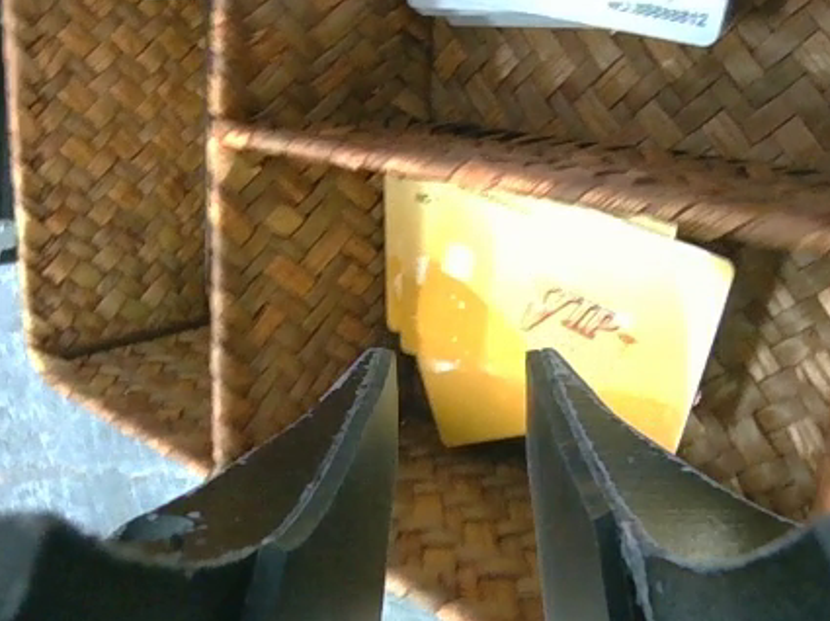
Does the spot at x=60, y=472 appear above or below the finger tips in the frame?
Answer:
The spot at x=60, y=472 appears below the finger tips in the frame.
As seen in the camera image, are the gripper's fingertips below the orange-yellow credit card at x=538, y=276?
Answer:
Yes.
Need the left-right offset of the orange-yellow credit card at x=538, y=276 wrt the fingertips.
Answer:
For the orange-yellow credit card at x=538, y=276: 2 centimeters to the right.
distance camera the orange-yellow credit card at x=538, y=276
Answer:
I'd estimate 22 centimeters.
